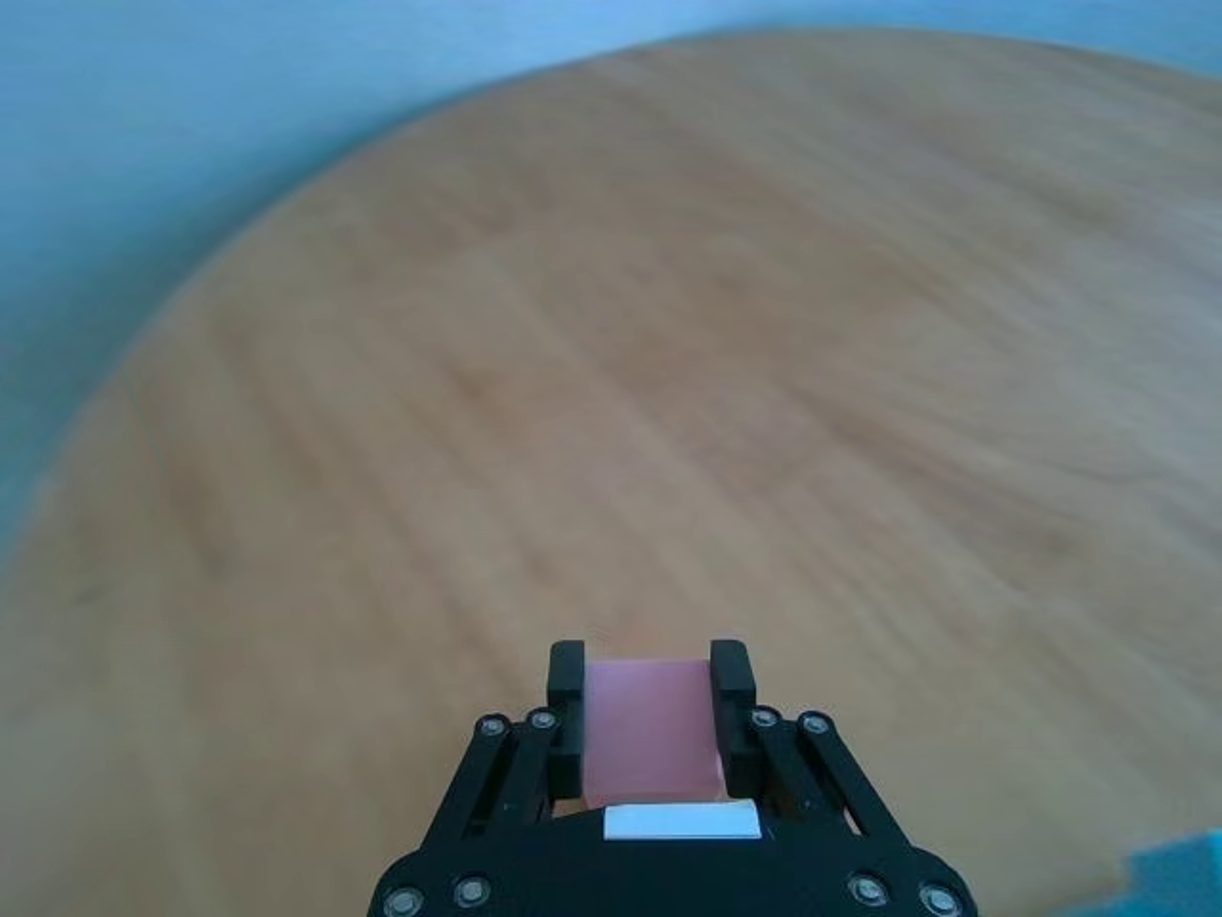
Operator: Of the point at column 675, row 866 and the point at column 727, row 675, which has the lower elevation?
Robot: It's the point at column 727, row 675.
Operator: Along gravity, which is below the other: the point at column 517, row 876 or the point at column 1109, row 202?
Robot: The point at column 1109, row 202 is lower.
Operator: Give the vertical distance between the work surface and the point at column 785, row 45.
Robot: Its height is 0 millimetres.
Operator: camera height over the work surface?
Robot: The camera is at 204 millimetres.
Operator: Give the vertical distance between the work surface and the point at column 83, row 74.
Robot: It's 47 millimetres up.
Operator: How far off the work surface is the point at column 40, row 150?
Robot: Its height is 19 millimetres.
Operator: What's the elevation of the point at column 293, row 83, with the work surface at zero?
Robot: Its height is 22 millimetres.
